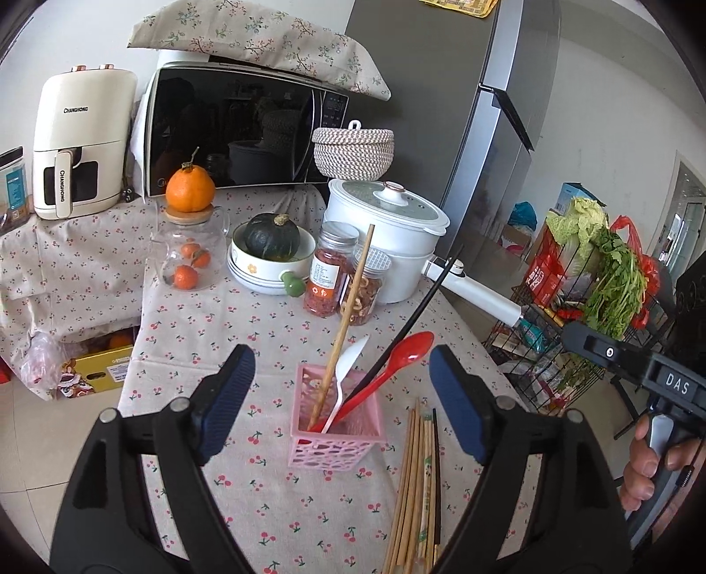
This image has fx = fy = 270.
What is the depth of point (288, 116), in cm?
49.8
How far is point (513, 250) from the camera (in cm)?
224.1
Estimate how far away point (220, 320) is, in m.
0.37
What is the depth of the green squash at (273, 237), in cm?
45.5
